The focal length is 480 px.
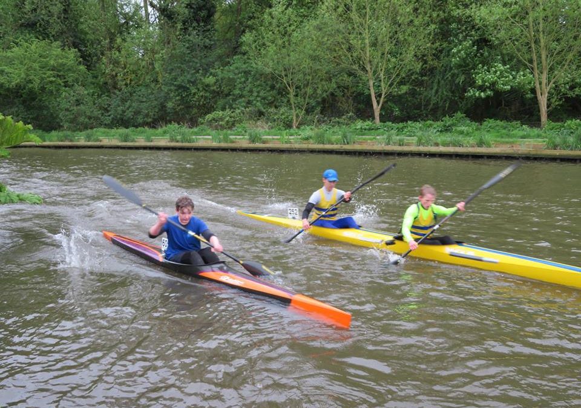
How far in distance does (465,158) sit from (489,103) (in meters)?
10.5

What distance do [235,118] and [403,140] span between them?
14.0m

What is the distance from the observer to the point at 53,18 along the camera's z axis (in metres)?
37.8

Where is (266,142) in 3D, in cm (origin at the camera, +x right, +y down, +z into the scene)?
(-117, -303, 2367)

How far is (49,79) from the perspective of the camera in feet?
105

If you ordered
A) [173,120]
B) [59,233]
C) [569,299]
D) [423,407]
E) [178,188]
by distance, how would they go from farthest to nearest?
[173,120] > [178,188] > [59,233] > [569,299] > [423,407]

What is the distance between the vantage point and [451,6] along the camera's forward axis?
2573 centimetres

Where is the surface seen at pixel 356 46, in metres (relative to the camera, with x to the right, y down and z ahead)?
(3.50, -8.39, 25.67)

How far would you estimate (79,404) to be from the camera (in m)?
4.16

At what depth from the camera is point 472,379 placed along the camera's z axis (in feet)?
14.5

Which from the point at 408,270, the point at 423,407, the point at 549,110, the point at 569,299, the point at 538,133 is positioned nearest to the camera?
the point at 423,407

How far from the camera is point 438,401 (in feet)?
13.5

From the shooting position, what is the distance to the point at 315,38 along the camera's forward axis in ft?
89.3

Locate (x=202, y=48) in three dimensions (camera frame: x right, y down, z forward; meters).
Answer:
(-6.54, -11.59, 35.75)

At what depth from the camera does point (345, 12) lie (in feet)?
86.5

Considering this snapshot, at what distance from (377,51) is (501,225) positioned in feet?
59.8

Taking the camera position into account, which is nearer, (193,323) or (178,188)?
(193,323)

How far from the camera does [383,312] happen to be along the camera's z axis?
5832 mm

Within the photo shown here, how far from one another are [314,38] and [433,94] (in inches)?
293

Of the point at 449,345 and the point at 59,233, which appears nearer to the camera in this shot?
the point at 449,345

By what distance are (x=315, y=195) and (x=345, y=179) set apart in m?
5.94

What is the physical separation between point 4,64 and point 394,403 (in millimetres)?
35570

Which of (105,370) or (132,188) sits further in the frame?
(132,188)
